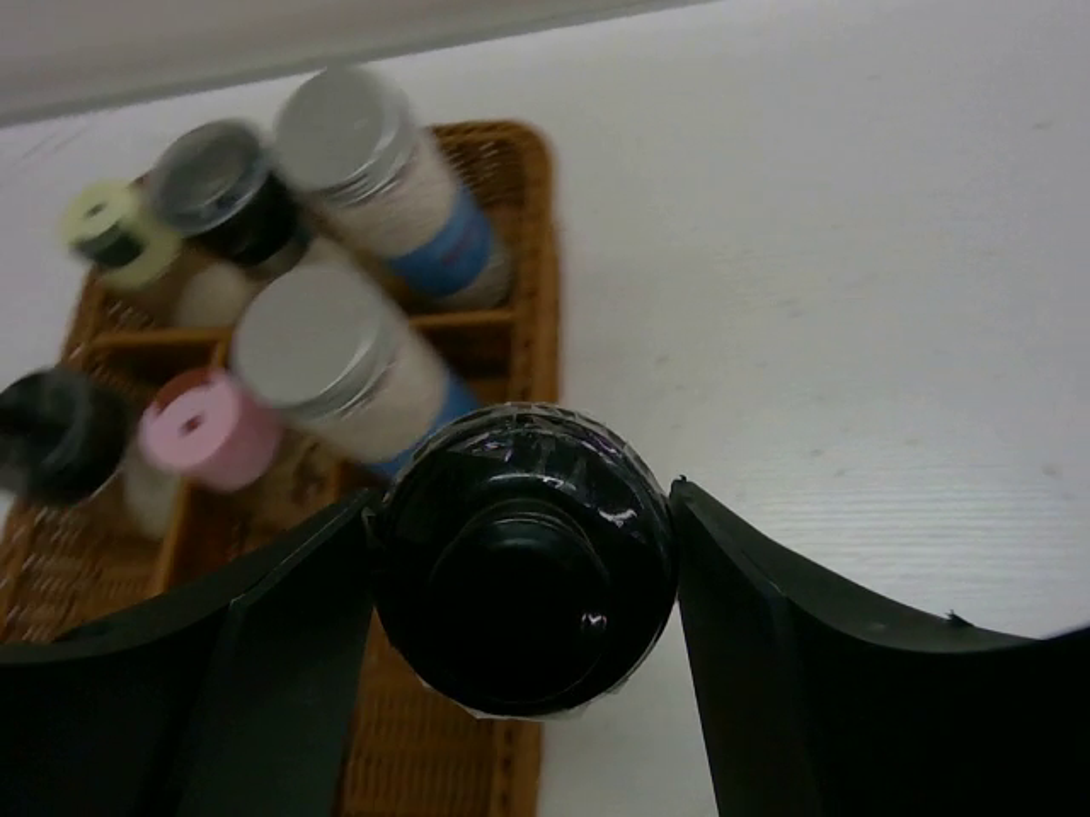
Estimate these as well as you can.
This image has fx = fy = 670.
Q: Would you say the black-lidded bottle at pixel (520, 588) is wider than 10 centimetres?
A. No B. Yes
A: A
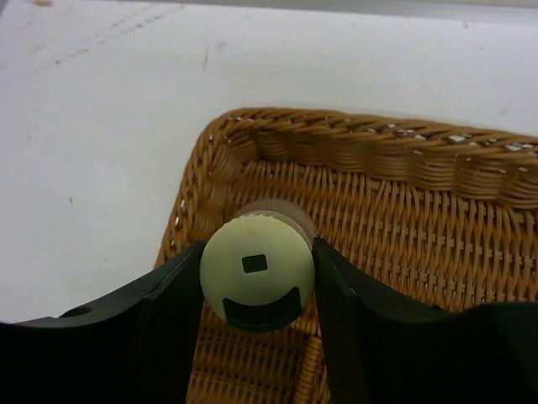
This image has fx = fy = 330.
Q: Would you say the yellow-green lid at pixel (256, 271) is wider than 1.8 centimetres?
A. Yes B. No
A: A
